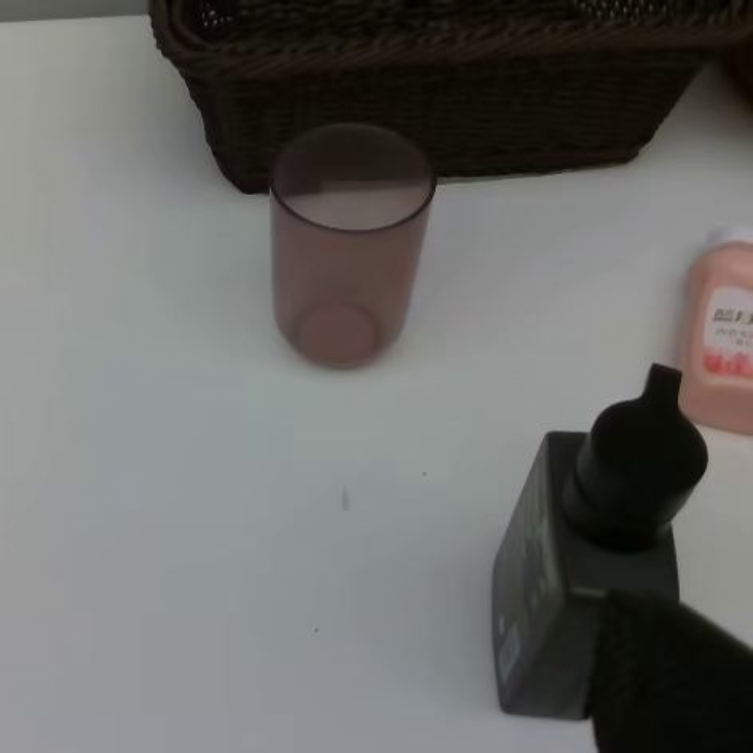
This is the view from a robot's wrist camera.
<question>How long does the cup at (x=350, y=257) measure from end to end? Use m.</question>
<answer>About 0.106 m, I think.</answer>
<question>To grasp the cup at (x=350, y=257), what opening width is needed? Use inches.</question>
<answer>The cup at (x=350, y=257): about 2.4 in.</answer>
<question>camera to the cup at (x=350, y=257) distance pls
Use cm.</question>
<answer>It's roughly 37.5 cm from the lens.</answer>
